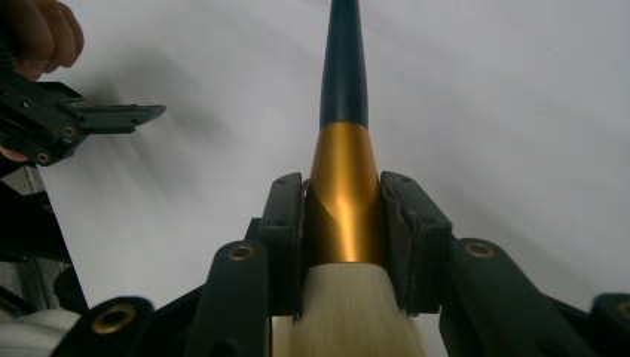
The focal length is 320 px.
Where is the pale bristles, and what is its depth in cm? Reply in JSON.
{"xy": [349, 313], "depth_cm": 7.2}
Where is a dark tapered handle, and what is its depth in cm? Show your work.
Location: (343, 67)
Endpoints: (324, 63), (364, 63)
Apparent size = 364 − 324 = 40 px
Actual size ≈ 1.4 cm
Distance from the camera = focal length × actual size / apparent size = 320 × 1.4 / 40 = 11.2 cm
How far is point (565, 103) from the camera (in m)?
0.16
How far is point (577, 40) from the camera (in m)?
0.17
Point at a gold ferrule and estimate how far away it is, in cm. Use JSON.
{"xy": [342, 201], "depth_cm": 9.1}
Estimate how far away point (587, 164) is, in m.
0.14
